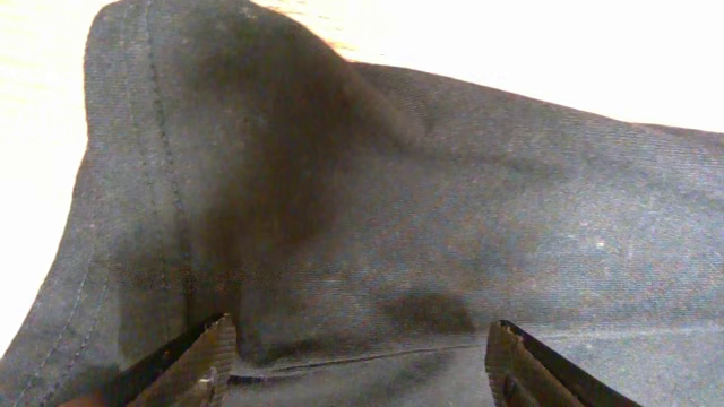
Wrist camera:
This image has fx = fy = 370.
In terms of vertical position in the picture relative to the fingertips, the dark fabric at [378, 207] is further up.
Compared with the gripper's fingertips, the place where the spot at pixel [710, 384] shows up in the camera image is lower.
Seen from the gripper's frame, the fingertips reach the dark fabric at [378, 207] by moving 0.006 m to the right, 0.019 m up and 0.035 m forward.
